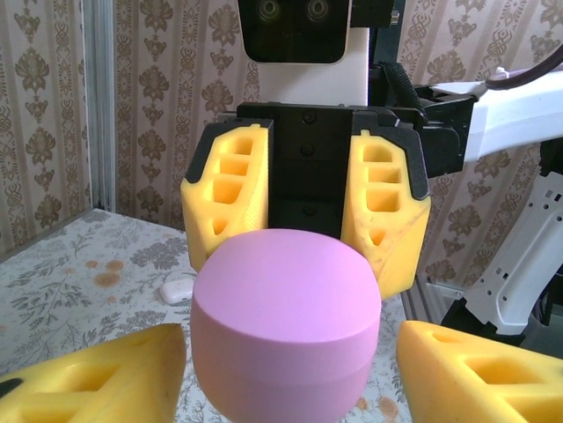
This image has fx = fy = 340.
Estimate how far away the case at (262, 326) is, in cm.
6.4
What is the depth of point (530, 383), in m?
0.06
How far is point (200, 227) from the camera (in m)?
0.10
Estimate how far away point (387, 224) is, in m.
0.10
